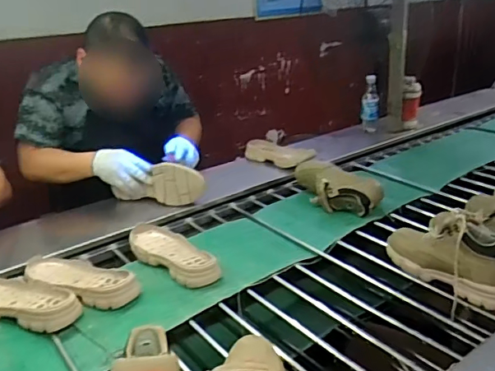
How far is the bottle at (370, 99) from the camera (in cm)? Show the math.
Endpoints: (371, 74), (368, 132)
Actual size ≈ 21.7 cm
Apparent size = √((371 - 368)² + (132 - 74)²) = 58 px
Focal length ≈ 500 px
Depth = focal length × actual size / apparent size = 500 × 21.7 / 58 = 187.1 cm
